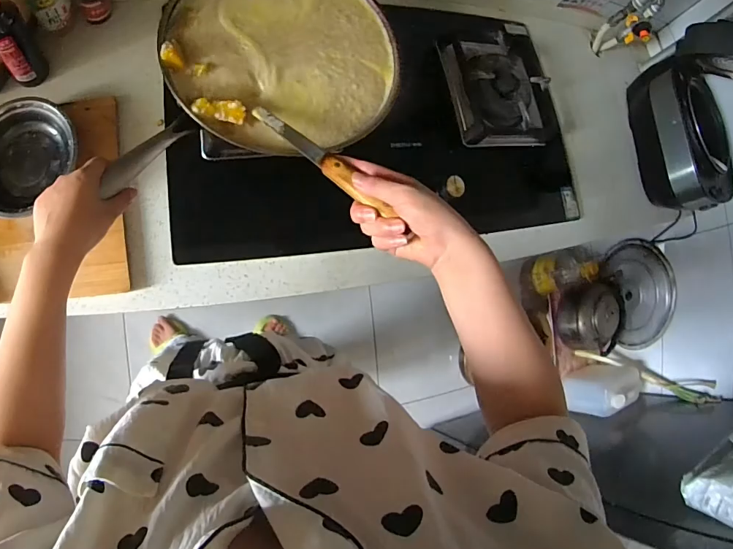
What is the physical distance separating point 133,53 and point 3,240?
0.360 m

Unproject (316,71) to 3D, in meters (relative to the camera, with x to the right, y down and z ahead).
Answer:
(-0.054, -0.250, 0.514)

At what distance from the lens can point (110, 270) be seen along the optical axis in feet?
1.760

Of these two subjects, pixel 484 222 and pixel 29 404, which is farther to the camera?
pixel 484 222

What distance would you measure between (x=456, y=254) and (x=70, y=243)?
33.9 cm

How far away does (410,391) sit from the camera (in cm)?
145.5

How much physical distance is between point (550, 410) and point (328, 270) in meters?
0.384

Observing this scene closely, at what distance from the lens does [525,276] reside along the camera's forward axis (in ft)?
5.351

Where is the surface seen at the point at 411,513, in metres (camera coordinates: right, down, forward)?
(0.035, 0.141, 0.240)

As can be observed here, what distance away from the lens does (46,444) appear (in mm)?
283

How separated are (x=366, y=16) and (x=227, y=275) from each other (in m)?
0.410

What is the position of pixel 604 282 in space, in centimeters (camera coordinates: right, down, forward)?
(77.1, 5.3, 129.6)

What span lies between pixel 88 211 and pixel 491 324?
1.233ft

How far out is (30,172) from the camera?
489 millimetres

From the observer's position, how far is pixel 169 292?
573mm

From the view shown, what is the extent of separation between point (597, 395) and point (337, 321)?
0.834 m

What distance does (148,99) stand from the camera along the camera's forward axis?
1.878 feet

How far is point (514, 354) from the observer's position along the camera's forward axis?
0.382m

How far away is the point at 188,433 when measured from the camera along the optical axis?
304 millimetres
